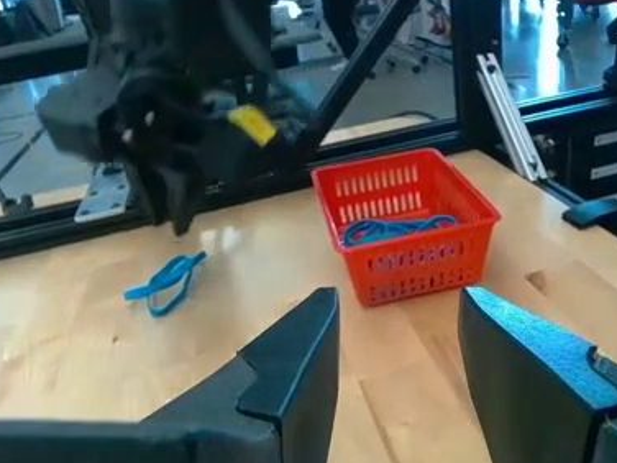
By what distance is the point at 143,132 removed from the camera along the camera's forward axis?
0.341m

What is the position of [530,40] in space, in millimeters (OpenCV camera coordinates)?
(1518, -1306, 3489)

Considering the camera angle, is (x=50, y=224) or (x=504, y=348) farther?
(x=50, y=224)

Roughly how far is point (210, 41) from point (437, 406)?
0.767ft

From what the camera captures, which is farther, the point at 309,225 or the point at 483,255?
the point at 309,225

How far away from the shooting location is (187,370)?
1.150 feet

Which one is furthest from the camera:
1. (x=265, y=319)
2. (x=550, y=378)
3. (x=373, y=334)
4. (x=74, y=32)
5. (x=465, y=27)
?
(x=74, y=32)

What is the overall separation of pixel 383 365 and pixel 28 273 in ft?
1.191

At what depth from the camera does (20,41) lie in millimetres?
1064

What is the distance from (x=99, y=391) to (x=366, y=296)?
0.183 metres

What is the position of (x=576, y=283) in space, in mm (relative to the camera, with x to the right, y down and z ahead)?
(186, 36, 353)

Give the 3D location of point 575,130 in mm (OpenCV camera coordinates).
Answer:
(318, -120, 606)

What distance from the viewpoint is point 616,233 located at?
39.8cm

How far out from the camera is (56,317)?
0.438m

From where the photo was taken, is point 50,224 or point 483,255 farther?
point 50,224

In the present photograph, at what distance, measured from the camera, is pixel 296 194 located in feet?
1.877

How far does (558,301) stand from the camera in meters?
0.341

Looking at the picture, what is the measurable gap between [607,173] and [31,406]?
0.643 metres

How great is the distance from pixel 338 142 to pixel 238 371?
0.581 m

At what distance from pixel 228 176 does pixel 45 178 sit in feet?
10.389

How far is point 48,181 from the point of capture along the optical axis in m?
3.101

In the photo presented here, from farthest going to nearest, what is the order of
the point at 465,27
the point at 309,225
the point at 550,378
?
the point at 465,27
the point at 309,225
the point at 550,378

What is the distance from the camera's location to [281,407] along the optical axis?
61mm
